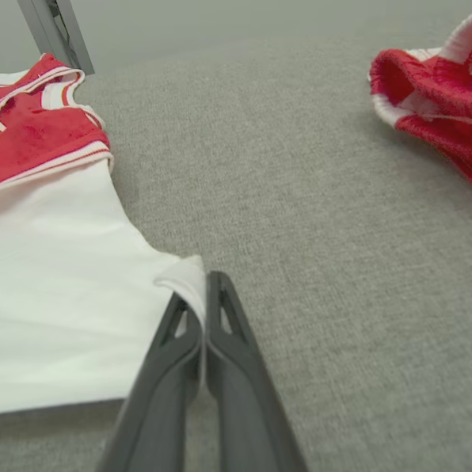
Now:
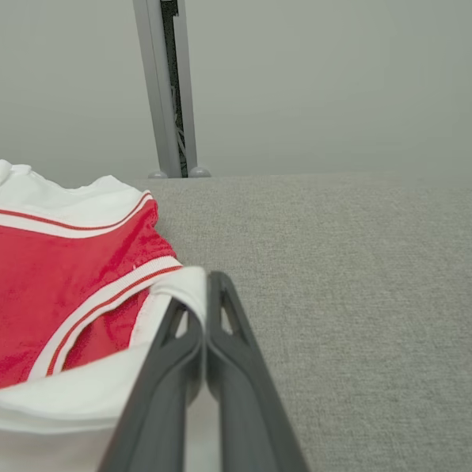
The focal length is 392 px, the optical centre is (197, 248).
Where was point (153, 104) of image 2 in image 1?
[32, 22]
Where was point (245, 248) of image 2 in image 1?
[107, 117]
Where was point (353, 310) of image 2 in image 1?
[212, 143]
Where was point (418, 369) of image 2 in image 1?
[272, 178]
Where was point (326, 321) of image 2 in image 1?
[182, 159]
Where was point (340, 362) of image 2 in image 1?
[193, 189]
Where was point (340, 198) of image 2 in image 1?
[216, 58]
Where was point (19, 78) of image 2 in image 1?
out of view
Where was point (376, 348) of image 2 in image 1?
[231, 169]
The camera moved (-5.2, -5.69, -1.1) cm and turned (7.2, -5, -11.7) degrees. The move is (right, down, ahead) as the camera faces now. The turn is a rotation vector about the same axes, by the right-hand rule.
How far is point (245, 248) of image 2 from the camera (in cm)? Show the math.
In image 1: (107, 117)
Lens distortion: small
Corrected for the turn = (107, 117) rotated by (-7.2, 5, 11.7) degrees = (167, 160)
Parallax in y = 160 - 248 = -88 px
Pixels from centre = 160 - 248 = -88 px
Depth = (focal length · move down - pixels from centre · move ahead) / parallax = (392 · (-5.69) - (-88) · (-1.1)) / (-88) = (-2230.48 - 96.8) / (-88) = -2327.28 / (-88) = 26.4 cm
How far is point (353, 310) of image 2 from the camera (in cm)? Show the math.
In image 1: (212, 143)
Lens distortion: small
Corrected for the turn = (212, 143) rotated by (-7.2, 5, 11.7) degrees = (261, 202)
Parallax in y = 202 - 310 = -108 px
Pixels from centre = 202 - 248 = -46 px
Depth = (focal length · move down - pixels from centre · move ahead) / parallax = (392 · (-5.69) - (-46) · (-1.1)) / (-108) = (-2230.48 - 50.6) / (-108) = -2281.08 / (-108) = 21.1 cm
